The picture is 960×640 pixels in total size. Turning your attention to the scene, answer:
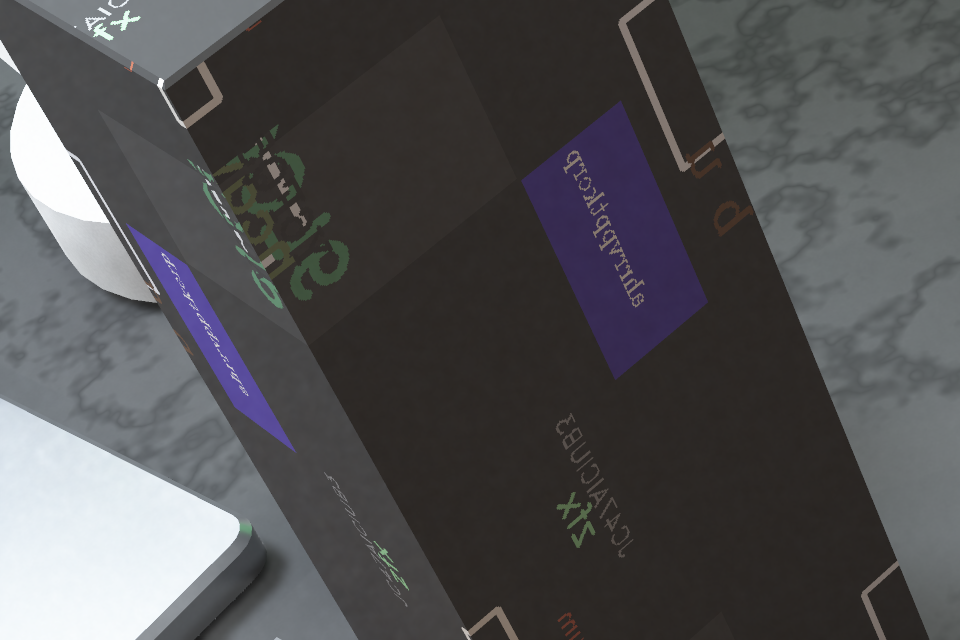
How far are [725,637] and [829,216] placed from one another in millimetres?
177

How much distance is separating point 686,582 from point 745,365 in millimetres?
39

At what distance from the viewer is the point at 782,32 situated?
69.5 cm

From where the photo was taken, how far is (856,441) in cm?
57.9

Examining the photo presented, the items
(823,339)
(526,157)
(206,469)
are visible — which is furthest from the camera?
(206,469)

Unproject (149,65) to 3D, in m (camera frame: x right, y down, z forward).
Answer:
(-0.045, -0.035, 0.383)

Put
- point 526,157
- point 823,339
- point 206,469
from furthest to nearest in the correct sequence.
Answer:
point 206,469, point 823,339, point 526,157

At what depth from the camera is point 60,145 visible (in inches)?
28.06

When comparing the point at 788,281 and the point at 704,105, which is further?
the point at 788,281

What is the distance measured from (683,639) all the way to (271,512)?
0.581 ft

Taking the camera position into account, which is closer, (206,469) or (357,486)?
(357,486)

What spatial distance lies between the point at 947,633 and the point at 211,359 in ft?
0.516

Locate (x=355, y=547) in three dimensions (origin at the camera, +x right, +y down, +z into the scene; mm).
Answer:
(-21, 38, 472)

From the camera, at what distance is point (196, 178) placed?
396 mm

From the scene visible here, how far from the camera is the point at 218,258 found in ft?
1.365

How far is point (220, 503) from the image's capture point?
64.1cm

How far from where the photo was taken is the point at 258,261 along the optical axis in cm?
39.8

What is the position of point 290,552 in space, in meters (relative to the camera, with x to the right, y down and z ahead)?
(-0.042, 0.051, 0.619)

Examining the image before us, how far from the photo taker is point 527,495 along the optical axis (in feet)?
1.452

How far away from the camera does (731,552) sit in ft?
1.555

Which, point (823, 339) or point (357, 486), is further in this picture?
point (823, 339)

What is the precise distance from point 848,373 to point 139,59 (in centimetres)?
24.9
